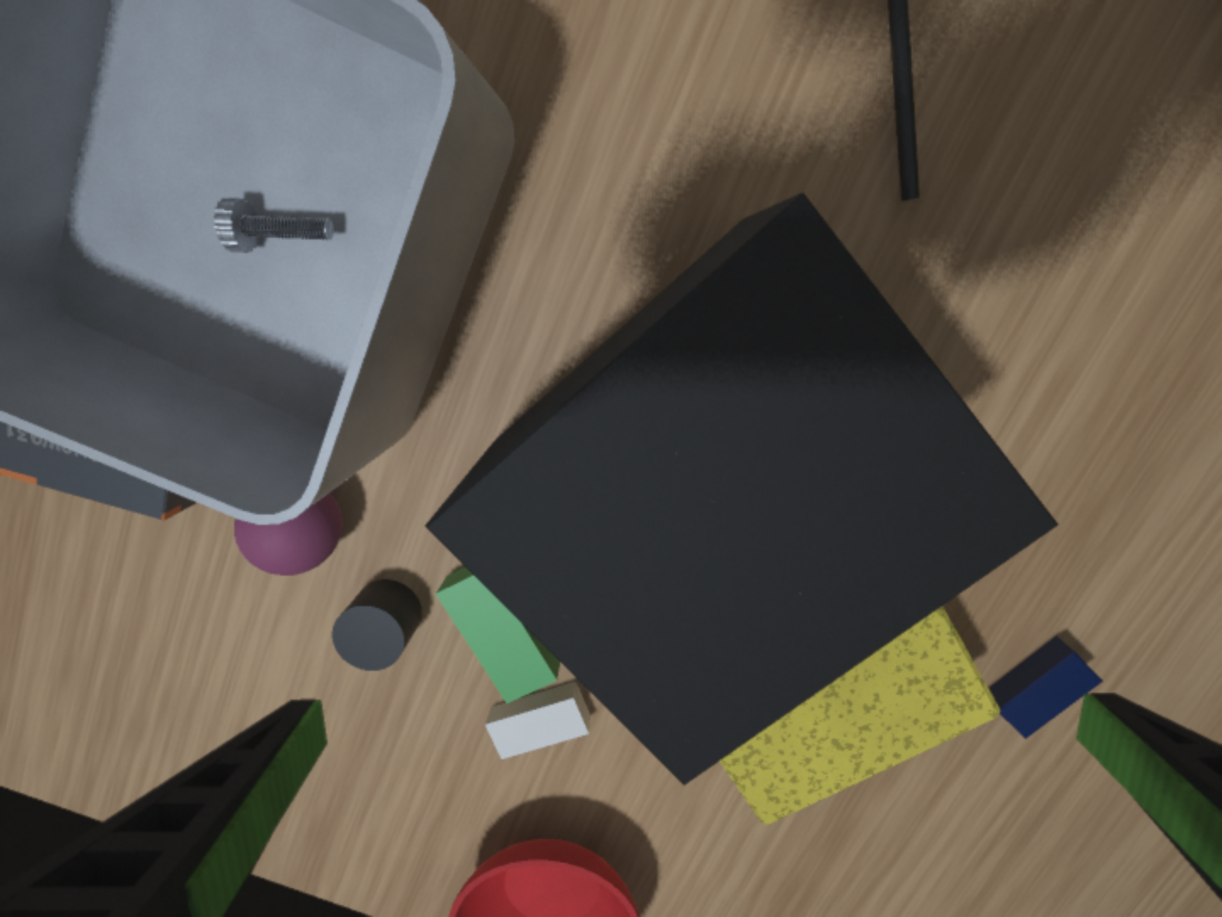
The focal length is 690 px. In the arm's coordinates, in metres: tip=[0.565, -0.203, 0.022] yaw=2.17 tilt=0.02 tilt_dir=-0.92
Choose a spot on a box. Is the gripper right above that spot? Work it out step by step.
Box: at (739, 495)
Going straight down, the gripper lands at: (667, 491)
Error right in the picture ≈ 0.020 m
Error up in the picture ≈ -0.001 m
Picture right, in the arm's axes = (cos(yaw), sin(yaw)) = (cos(2.17), sin(2.17)) = (-0.564, 0.826)
Picture up, in the arm's axes = (-sin(yaw), cos(yaw)) = (-0.826, -0.564)
Move = error right * picture right + error up * picture up = 0.020 * (-0.564, 0.826) + (-0.001) * (-0.826, -0.564) = (-0.010, 0.017) m
New position = tip + move = (0.565, -0.203) + (-0.010, 0.017) = (0.555, -0.186) m
Distance to move = sqrt((-0.010)^2 + 0.017^2) = 0.01972 m
Lined up (within 0.02 m)? 0.01972 < 0.02, so yes
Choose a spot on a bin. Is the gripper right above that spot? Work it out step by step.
Bin: at (148, 264)
Going straight down, the gripper lands at: (667, 491)
Error right in the picture ≈ -0.199 m
Error up in the picture ≈ 0.063 m
Picture right, in the arm's axes = (cos(yaw), sin(yaw)) = (cos(2.17), sin(2.17)) = (-0.564, 0.826)
Picture up, in the arm's axes = (-sin(yaw), cos(yaw)) = (-0.826, -0.564)
Move = error right * picture right + error up * picture up = -0.199 * (-0.564, 0.826) + 0.063 * (-0.826, -0.564) = (0.060, -0.200) m
New position = tip + move = (0.565, -0.203) + (0.060, -0.200) = (0.625, -0.403) m
Distance to move = sqrt(0.060^2 + (-0.200)^2) = 0.209 m
Lined up (within 0.02 m)? 0.209 >= 0.02, so no
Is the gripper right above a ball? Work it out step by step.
Ball: at (292, 539)
Going straight down, the gripper lands at: (667, 491)
Error right in the picture ≈ -0.139 m
Error up in the picture ≈ -0.039 m
Picture right, in the arm's axes = (cos(yaw), sin(yaw)) = (cos(2.17), sin(2.17)) = (-0.564, 0.826)
Picture up, in the arm's axes = (-sin(yaw), cos(yaw)) = (-0.826, -0.564)
Move = error right * picture right + error up * picture up = -0.139 * (-0.564, 0.826) + (-0.039) * (-0.826, -0.564) = (0.111, -0.093) m
New position = tip + move = (0.565, -0.203) + (0.111, -0.093) = (0.676, -0.296) m
Distance to move = sqrt(0.111^2 + (-0.093)^2) = 0.145 m
Lined up (within 0.02 m)? 0.145 >= 0.02, so no
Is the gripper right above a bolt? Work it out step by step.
Bolt: at (252, 226)
Going straight down, the gripper lands at: (667, 491)
Error right in the picture ≈ -0.149 m
Error up in the picture ≈ 0.075 m
Picture right, in the arm's axes = (cos(yaw), sin(yaw)) = (cos(2.17), sin(2.17)) = (-0.564, 0.826)
Picture up, in the arm's axes = (-sin(yaw), cos(yaw)) = (-0.826, -0.564)
Move = error right * picture right + error up * picture up = -0.149 * (-0.564, 0.826) + 0.075 * (-0.826, -0.564) = (0.022, -0.165) m
New position = tip + move = (0.565, -0.203) + (0.022, -0.165) = (0.587, -0.368) m
Distance to move = sqrt(0.022^2 + (-0.165)^2) = 0.166 m
Lined up (within 0.02 m)? 0.166 >= 0.02, so no
